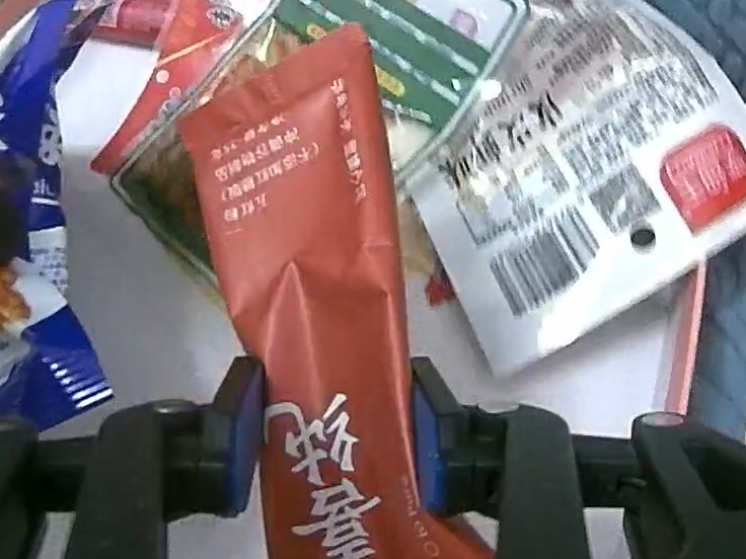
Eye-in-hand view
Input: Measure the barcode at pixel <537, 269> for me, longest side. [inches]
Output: 1.2 in
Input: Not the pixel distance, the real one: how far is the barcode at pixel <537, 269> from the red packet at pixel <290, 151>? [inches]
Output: 4.2 in
